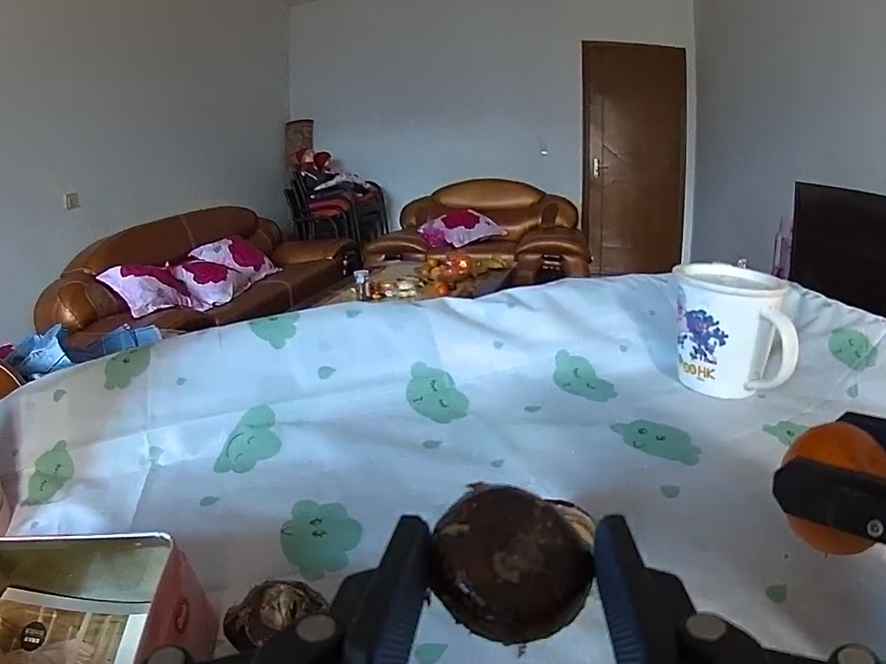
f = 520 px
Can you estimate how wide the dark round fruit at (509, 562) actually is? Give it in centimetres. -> 3.8 centimeters
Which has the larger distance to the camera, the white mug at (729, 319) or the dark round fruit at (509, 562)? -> the white mug
